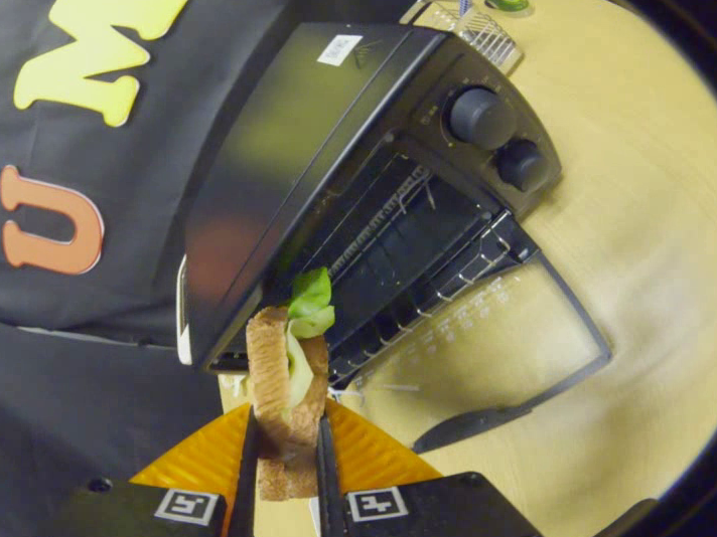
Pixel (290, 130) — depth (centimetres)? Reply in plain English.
It's roughly 20.0 centimetres from the lens.
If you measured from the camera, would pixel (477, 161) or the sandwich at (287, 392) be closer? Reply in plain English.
The sandwich at (287, 392) sits closer.
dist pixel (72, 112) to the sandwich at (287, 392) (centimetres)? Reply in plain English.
It comes to 68.2 centimetres.
